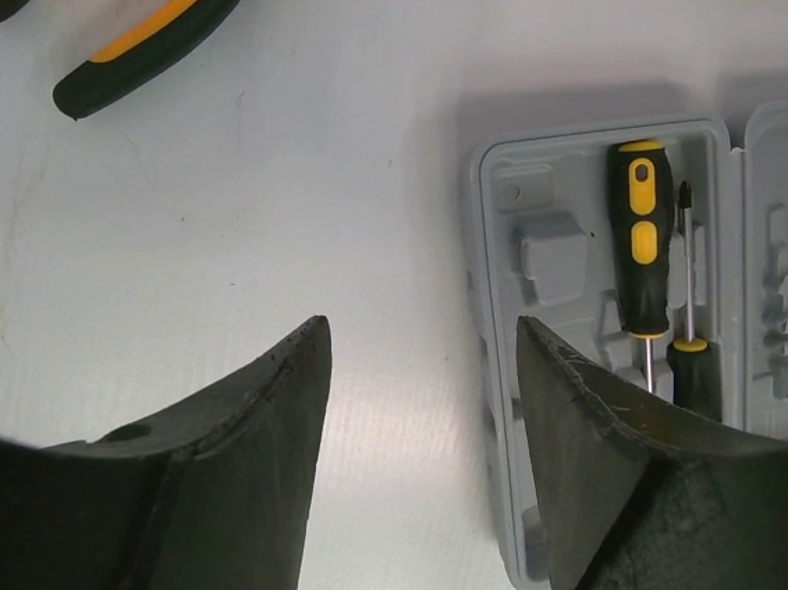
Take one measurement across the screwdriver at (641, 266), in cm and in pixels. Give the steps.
Physical span ≈ 2.2 cm
Opposite edges: (616, 268), (669, 265)
Span in the image = sqrt((669 - 616)^2 + (268 - 265)^2) = 53 px
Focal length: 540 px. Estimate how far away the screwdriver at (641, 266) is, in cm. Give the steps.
Depth = focal length * physical span / span in the image = 540 * 2.2 / 53 = 22.4 cm
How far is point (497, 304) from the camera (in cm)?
21.8
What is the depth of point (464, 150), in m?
0.223
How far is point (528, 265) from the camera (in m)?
0.220
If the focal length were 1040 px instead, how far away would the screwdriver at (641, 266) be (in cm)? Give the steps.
Depth = focal length * physical span / span in the image = 1040 * 2.2 / 53 = 43.2 cm
